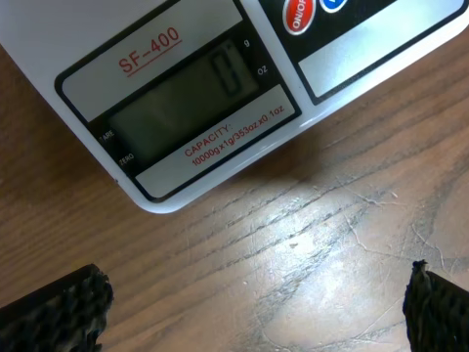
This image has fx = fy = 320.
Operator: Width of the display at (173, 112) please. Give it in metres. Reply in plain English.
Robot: A gripper closing on the display at (173, 112) needs an opening of about 0.021 m.
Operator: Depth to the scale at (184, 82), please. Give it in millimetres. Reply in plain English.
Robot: From where the picture was taken, the scale at (184, 82) is about 111 mm away.
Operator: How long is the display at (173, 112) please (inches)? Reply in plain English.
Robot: From one end to the other, the display at (173, 112) is roughly 2.0 in.
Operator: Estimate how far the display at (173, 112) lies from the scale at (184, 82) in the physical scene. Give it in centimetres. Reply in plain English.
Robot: The estimated distance from the display at (173, 112) to the scale at (184, 82) is 1.1 cm.
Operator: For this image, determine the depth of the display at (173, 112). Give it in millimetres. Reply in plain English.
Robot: The display at (173, 112) has a depth from the camera of 114 mm.
